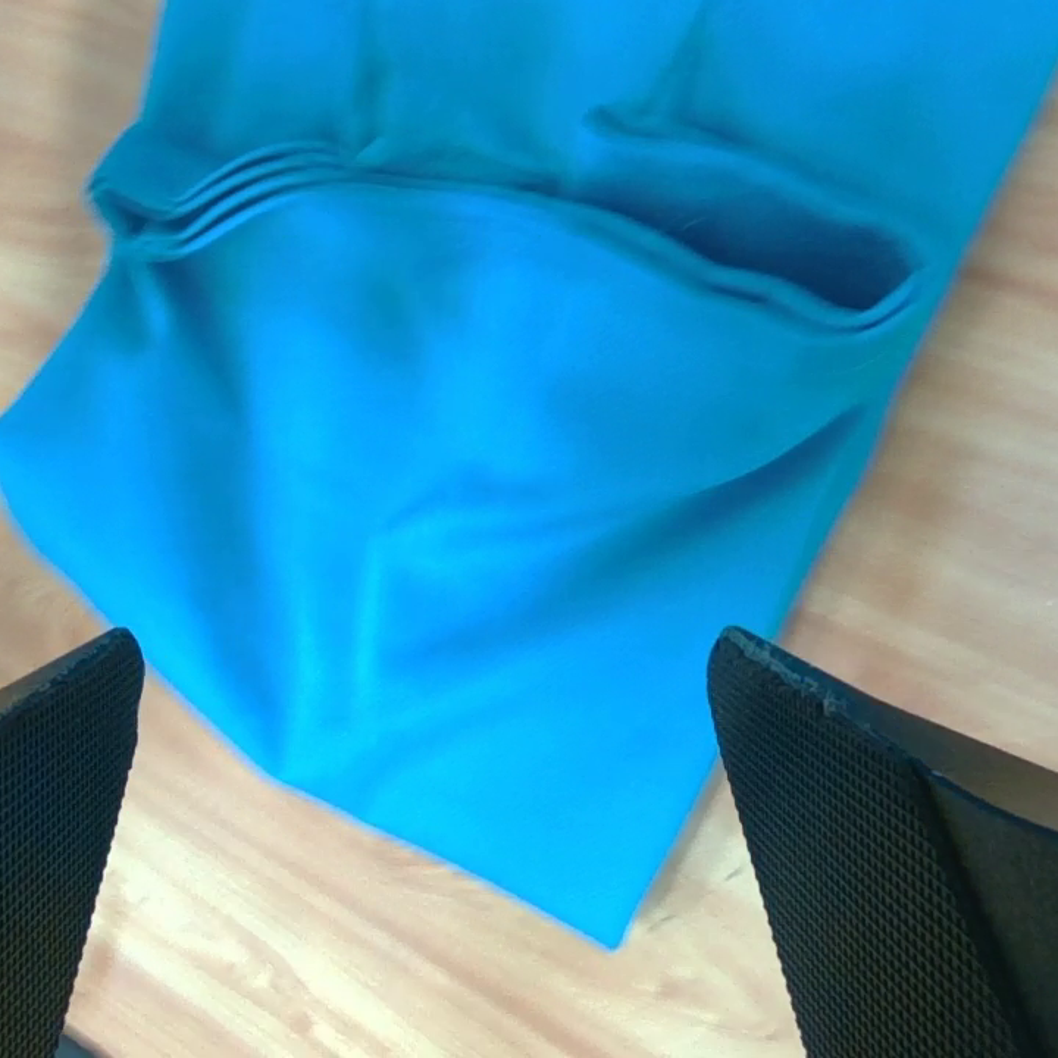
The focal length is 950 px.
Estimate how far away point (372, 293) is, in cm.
23.1
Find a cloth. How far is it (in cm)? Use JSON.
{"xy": [437, 435], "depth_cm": 22.9}
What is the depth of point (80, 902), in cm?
12.0
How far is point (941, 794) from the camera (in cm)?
8.1
